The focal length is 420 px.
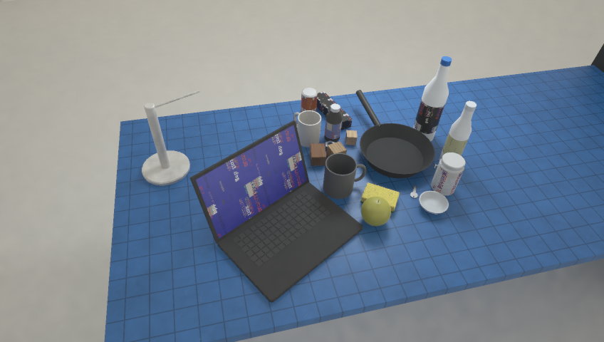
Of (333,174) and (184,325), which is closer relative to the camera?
(184,325)

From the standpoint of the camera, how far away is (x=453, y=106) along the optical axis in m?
1.596

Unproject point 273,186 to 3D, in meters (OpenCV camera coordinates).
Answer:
(-0.079, 0.043, 1.196)

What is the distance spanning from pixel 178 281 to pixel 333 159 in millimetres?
545

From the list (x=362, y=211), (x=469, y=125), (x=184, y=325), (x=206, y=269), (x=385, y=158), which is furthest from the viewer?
(x=385, y=158)

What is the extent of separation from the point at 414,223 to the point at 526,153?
1.745 feet

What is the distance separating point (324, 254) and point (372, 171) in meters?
0.358

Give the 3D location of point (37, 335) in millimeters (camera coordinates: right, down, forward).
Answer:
(-964, 598, 1543)

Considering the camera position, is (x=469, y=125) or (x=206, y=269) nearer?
(x=206, y=269)

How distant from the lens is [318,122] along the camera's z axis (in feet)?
4.608

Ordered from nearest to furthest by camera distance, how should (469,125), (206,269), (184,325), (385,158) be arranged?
(184,325) < (206,269) < (469,125) < (385,158)

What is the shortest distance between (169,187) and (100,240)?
78.7cm

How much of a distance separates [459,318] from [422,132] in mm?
766

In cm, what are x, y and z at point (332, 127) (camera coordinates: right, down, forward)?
(9.9, -14.3, 138.3)

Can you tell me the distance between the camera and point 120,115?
242.2 centimetres

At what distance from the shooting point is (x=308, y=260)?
109.4 cm

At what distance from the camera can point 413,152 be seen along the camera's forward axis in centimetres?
140.4

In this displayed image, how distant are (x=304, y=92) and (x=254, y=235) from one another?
518 millimetres

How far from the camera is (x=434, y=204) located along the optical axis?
125.2 centimetres

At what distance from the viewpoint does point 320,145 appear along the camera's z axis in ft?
4.460

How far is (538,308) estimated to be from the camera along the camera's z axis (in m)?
1.689

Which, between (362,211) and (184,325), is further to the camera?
(362,211)

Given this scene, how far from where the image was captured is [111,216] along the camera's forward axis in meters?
1.927
